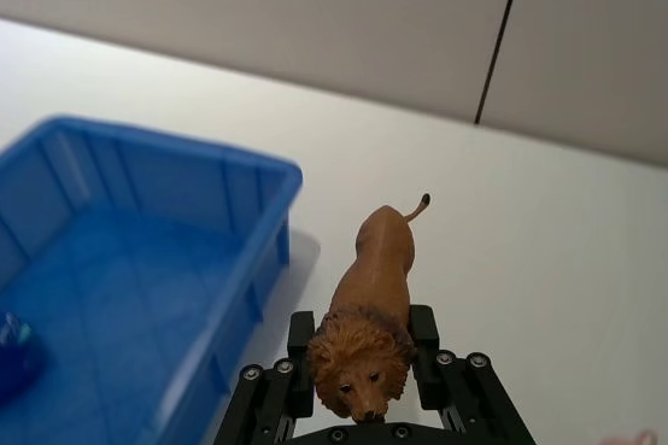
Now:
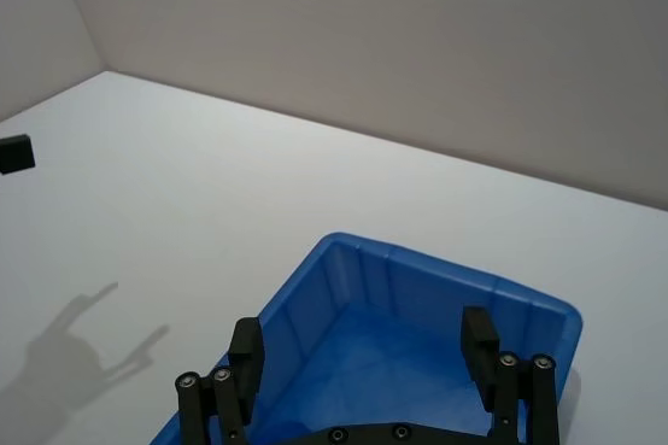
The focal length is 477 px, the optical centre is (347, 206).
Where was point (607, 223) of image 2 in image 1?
[357, 122]
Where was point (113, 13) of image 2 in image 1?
out of view
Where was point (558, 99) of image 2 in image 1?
[309, 2]
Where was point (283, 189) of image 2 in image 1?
[24, 103]
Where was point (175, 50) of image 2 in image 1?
out of view
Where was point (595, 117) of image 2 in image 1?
[341, 20]
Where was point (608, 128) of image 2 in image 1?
[354, 31]
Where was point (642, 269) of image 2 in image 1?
[382, 156]
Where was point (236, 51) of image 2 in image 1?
out of view
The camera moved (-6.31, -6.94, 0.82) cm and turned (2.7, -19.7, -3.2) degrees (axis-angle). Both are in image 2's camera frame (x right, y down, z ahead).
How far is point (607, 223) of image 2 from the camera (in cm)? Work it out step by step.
Same point in image 1: (357, 122)
Lens distortion: small
Without the rotation = (357, 122) rotated by (-2.7, 19.7, 3.2) degrees = (533, 146)
Shift in y = 146 - 223 = -77 px
Pixels from centre = 146 - 206 = -60 px
Depth = (focal length × move down - pixels from centre × move ahead) / shift = (477 × (-6.94) - (-60) × 0.82) / (-77) = (-3310.38 - (-49.2)) / (-77) = -3261.18 / (-77) = 42.4 cm
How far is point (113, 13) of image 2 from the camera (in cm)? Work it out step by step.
Same point in image 1: out of view, so can't triangulate
Depth by eye ≈ 74.0 cm
